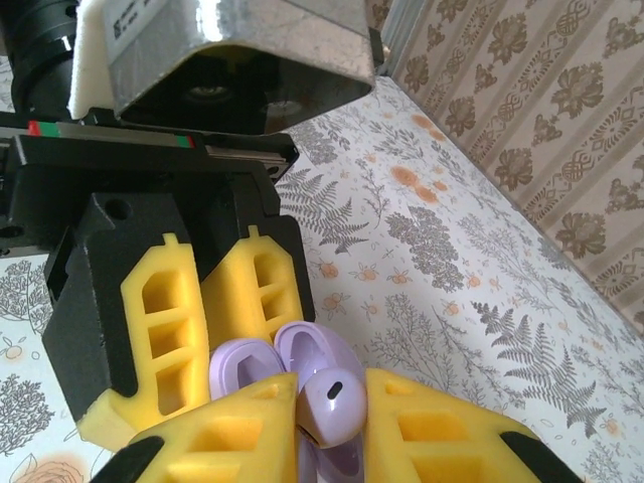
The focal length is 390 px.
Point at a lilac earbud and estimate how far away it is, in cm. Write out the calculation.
Position in the image: (332, 399)
Edges: (331, 368), (331, 447)
Span in pixels = 447 − 368 = 79 px
True span ≈ 1.6 cm
Distance from the camera = focal length × true span / span in pixels = 390 × 1.6 / 79 = 7.9 cm
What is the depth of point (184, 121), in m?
0.09
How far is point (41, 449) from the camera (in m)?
0.24
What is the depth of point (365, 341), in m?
0.35
